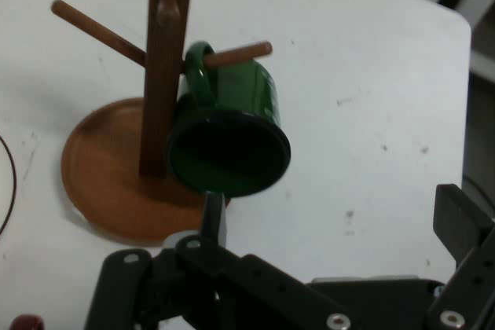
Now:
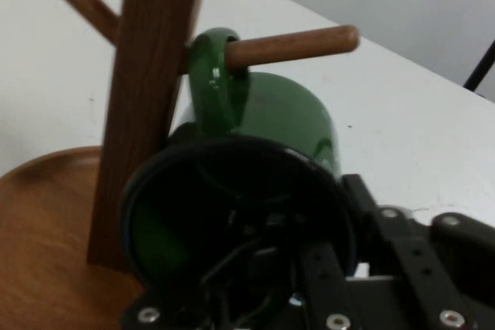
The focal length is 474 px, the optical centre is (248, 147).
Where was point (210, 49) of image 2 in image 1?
[195, 61]
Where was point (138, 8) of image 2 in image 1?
[156, 54]
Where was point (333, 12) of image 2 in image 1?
out of view
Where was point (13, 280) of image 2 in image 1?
[102, 192]
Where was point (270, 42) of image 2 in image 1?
[226, 54]
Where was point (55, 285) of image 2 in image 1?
[125, 190]
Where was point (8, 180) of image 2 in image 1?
[76, 134]
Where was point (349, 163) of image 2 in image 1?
[294, 74]
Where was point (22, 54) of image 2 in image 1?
[40, 30]
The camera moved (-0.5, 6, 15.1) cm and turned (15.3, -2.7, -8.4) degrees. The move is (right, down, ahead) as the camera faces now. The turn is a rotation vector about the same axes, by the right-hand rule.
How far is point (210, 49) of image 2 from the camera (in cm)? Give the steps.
Same point in image 1: (195, 61)
Lens distortion: small
Corrected for the turn = (195, 61) rotated by (-15.3, 2.7, 8.4) degrees = (222, 183)
Parallax in y = 183 - 49 = 134 px
Pixels from centre = 183 - 147 = 36 px
Depth = (focal length * move down - pixels from centre * move ahead) / parallax = (474 * 6 - 36 * 15.1) / 134 = (2844 - 543.6) / 134 = 2300.4 / 134 = 17.2 cm
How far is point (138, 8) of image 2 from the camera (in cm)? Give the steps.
Same point in image 1: (156, 54)
Lens distortion: small
Corrected for the turn = (156, 54) rotated by (-15.3, 2.7, 8.4) degrees = (186, 171)
Parallax in y = 171 - 8 = 163 px
Pixels from centre = 171 - 147 = 24 px
Depth = (focal length * move down - pixels from centre * move ahead) / parallax = (474 * 6 - 24 * 15.1) / 163 = (2844 - 362.4) / 163 = 2481.6 / 163 = 15.2 cm
